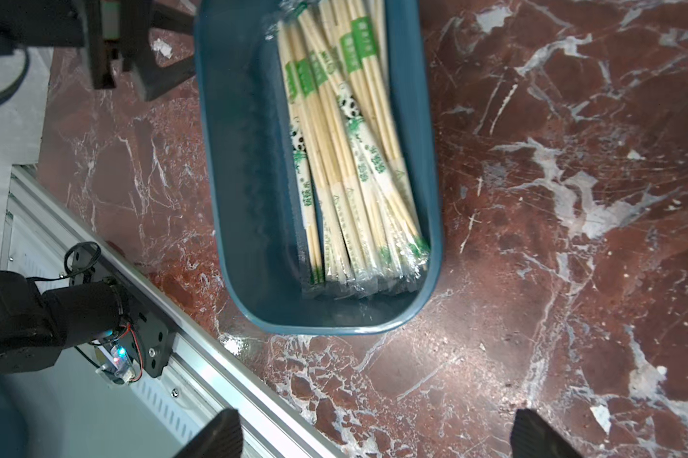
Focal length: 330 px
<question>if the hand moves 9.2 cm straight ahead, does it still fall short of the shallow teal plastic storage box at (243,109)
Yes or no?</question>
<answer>Yes</answer>
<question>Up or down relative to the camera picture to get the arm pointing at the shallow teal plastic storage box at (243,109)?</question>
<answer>Up</answer>
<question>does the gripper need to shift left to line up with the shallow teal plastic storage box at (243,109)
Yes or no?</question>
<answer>Yes</answer>
